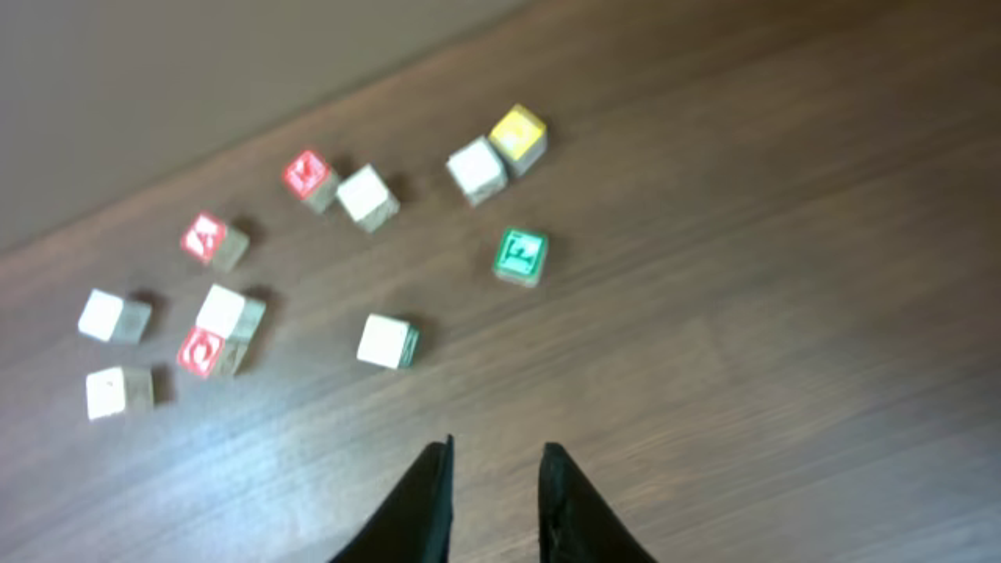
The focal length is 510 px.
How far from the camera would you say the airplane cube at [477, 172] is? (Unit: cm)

approximately 36.9 cm

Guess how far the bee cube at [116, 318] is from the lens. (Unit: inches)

approximately 15.0 in

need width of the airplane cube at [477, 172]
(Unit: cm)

approximately 3.5 cm

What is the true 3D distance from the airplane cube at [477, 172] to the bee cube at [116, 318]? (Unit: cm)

approximately 29.5 cm

